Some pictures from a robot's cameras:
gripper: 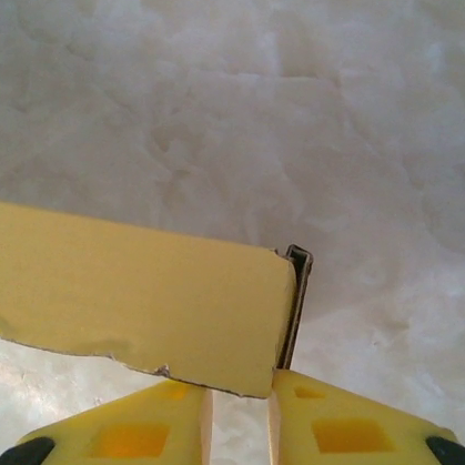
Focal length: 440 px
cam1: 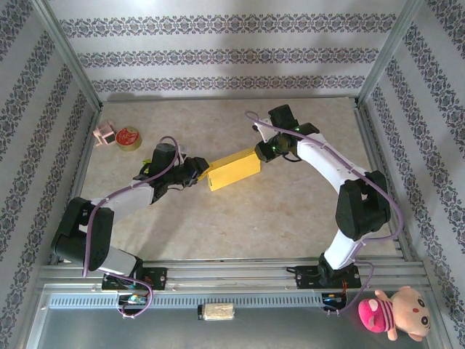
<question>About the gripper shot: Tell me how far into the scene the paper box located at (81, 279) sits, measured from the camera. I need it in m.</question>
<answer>0.088</answer>
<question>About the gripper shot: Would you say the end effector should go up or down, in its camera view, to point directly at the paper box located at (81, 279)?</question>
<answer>up</answer>
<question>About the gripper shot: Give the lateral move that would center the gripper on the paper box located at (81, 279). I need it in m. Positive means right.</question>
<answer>-0.032</answer>
